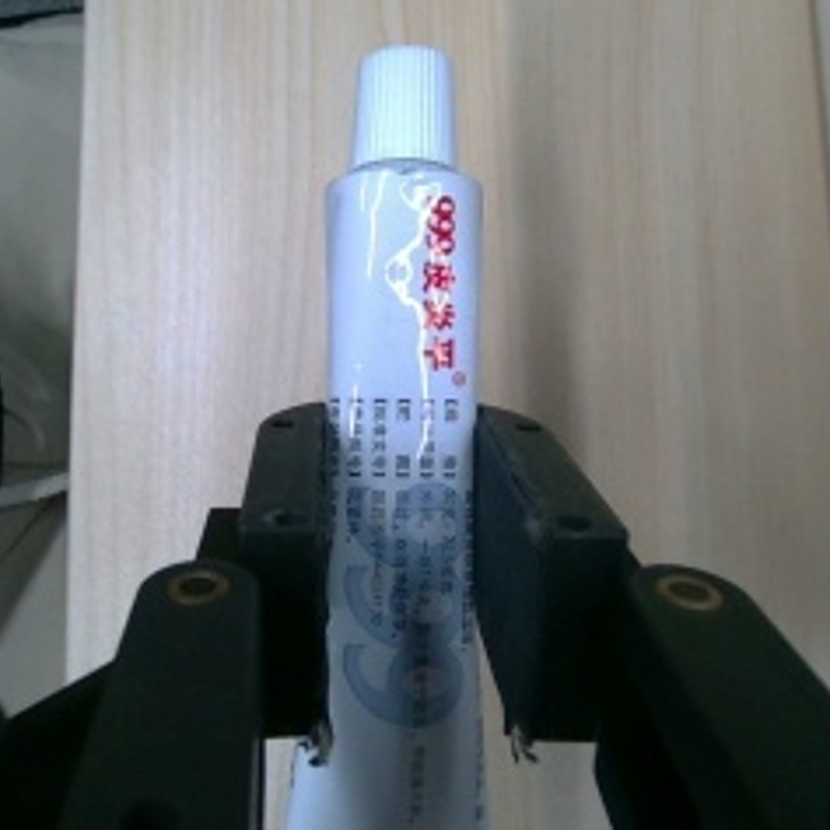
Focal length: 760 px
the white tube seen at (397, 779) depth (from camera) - 9.2cm
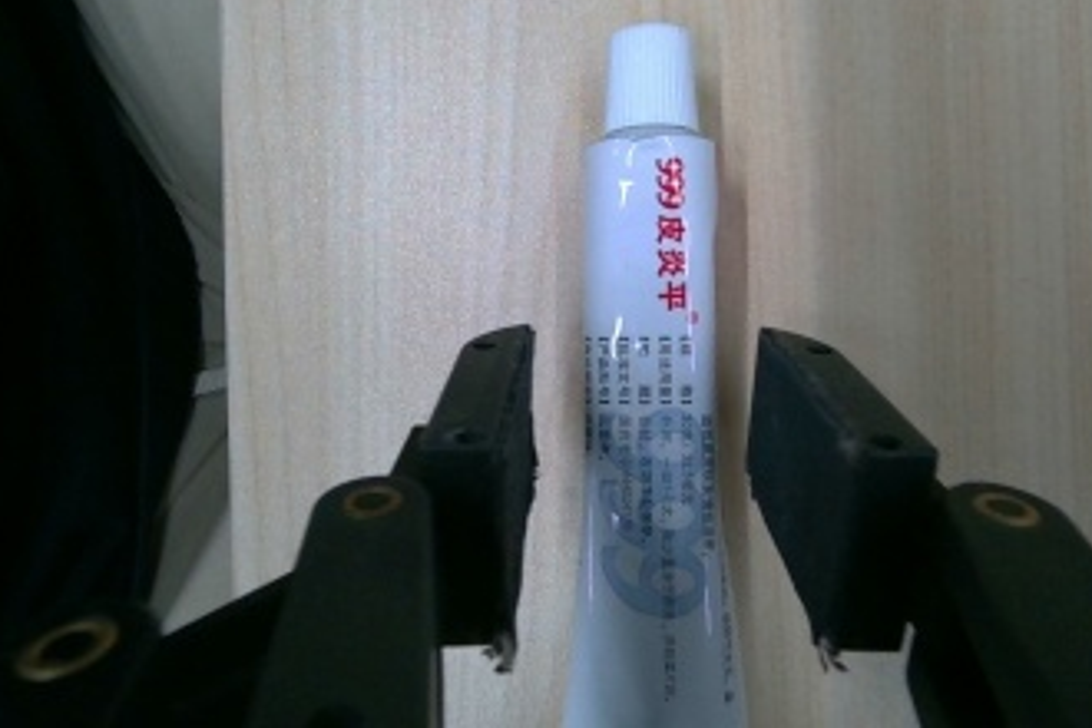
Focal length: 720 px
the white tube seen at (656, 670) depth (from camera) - 9.1cm
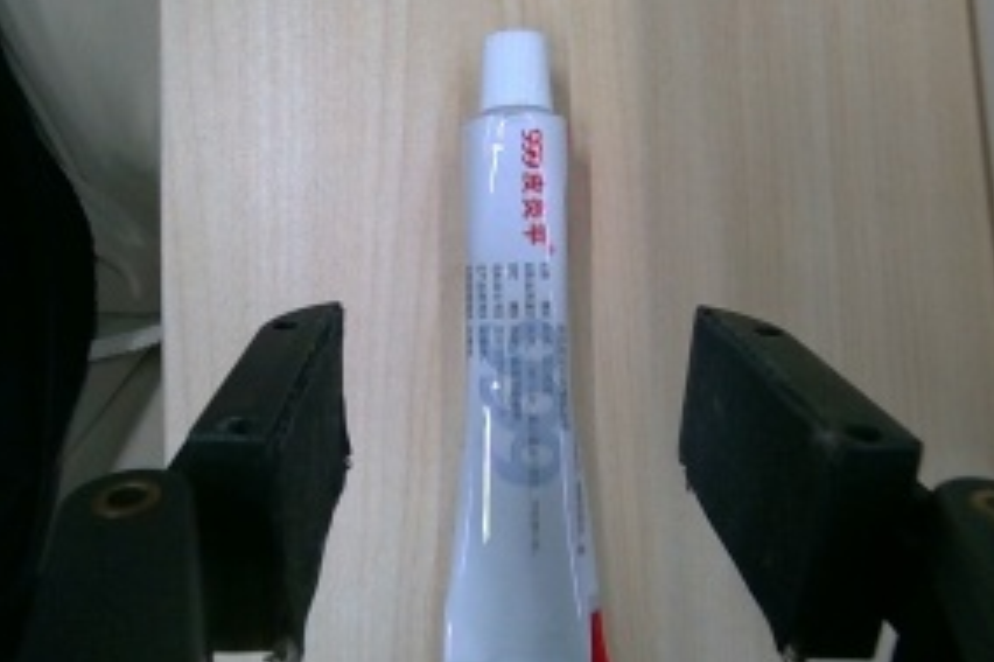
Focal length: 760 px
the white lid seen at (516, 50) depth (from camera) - 15.1cm
